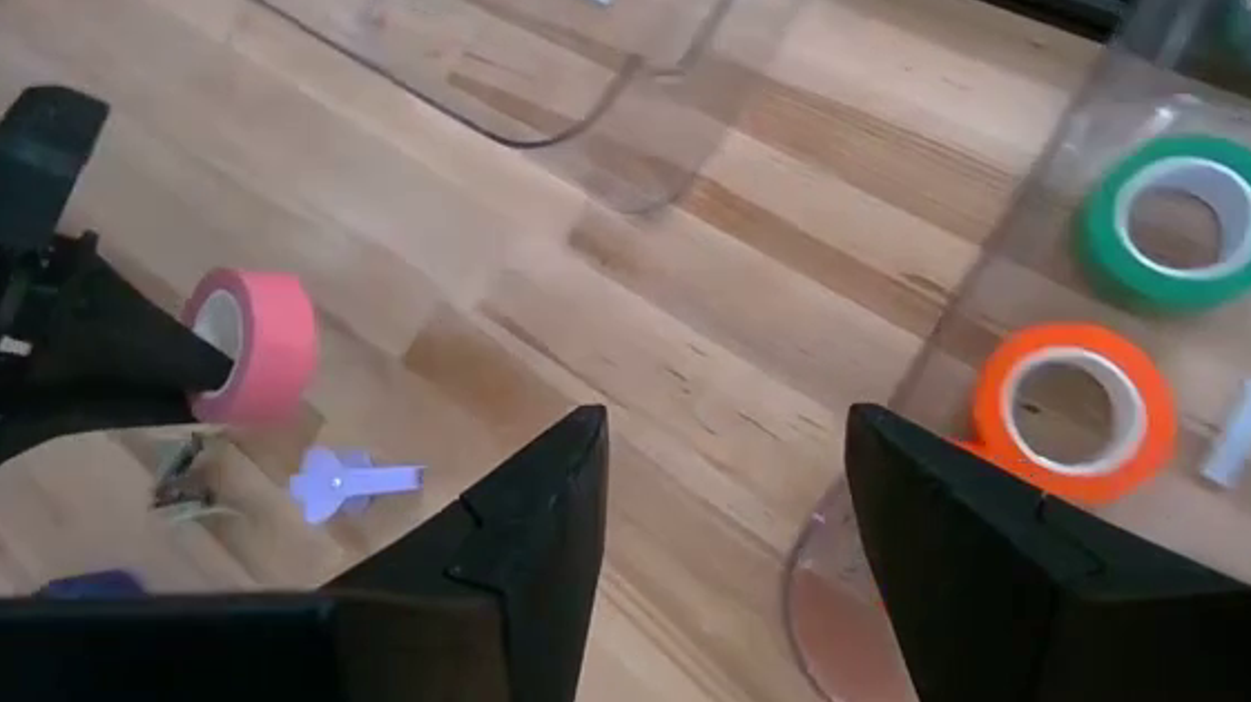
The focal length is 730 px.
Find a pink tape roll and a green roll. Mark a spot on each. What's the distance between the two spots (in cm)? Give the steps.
Pink tape roll: pixel (246, 308), depth ≈ 27.8 cm
Green roll: pixel (1203, 166), depth ≈ 24.6 cm
Gap in the image plane ≈ 35.1 cm
Depth gap = 27.8 - 24.6 = 3.2 cm
Straight-line distance = √(gap in the image plane² + depth gap²) = √(35.1² + 3.2²) = 35.2 cm
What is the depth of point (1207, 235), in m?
0.25
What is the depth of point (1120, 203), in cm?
25.3
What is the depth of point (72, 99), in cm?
23.3
